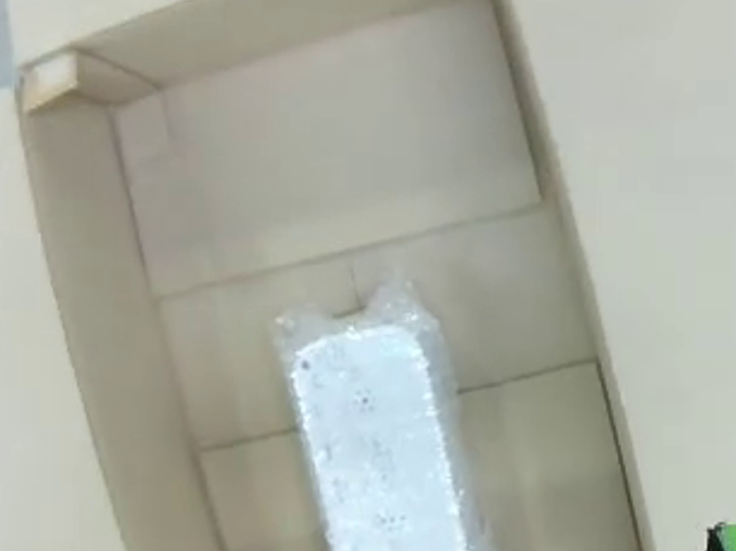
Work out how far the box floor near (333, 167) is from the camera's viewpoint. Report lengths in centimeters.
49.2 cm

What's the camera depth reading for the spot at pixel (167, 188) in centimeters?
51.4 cm

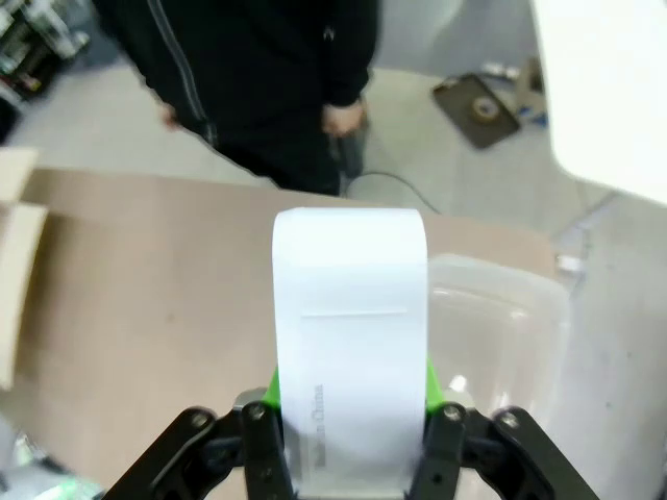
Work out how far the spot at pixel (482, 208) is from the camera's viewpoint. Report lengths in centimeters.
147.4 cm

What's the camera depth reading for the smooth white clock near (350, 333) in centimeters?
10.1 cm

